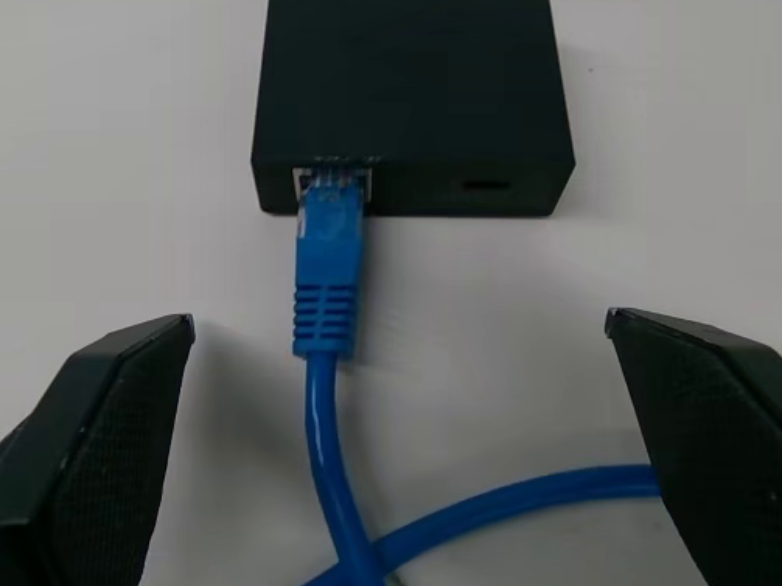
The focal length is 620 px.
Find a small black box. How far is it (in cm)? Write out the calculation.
Position in the image: (422, 83)
Opposite edges: (258, 97), (563, 97)
Size in the image = 563 - 258 = 305 px
Actual size ≈ 5.6 cm
Depth = focal length · actual size / size in the image = 620 · 5.6 / 305 = 11.4 cm
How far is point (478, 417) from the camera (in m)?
0.106
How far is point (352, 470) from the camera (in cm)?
10.2
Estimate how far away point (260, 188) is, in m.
0.114
